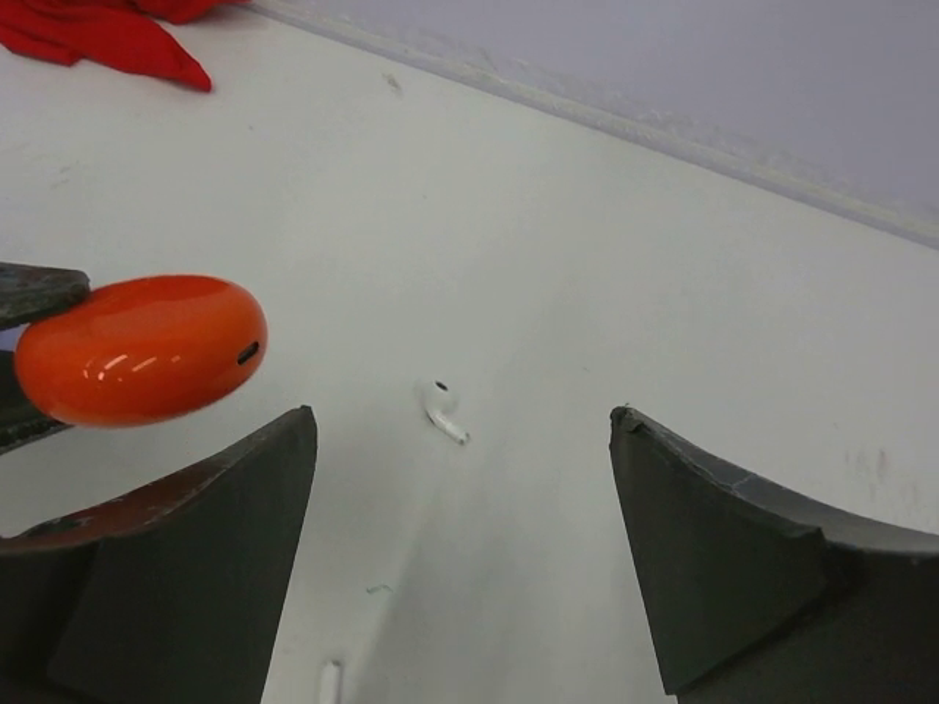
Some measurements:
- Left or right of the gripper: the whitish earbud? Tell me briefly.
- Relative to the gripper, the whitish earbud is on the left.
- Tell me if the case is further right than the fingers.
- No
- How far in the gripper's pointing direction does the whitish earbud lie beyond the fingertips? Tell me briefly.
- The axial distance from the jaws to the whitish earbud is 74 millimetres.
